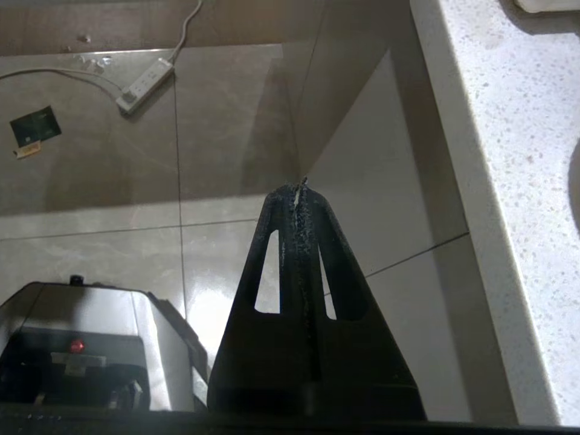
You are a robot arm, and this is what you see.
Q1. Does point x=178, y=181 sit beyond the 200 cm mark from the camera?
A1. nope

Q2. In this image, which is closer: point x=447, y=269 or point x=11, y=104? Tell me briefly.
A2. point x=447, y=269

Q3. Less than 100 cm between the lens and point x=196, y=351?
A3. yep

Q4. Say the depth of point x=265, y=119. Answer in a sentence.
A4. The camera is 123.4 cm from point x=265, y=119.

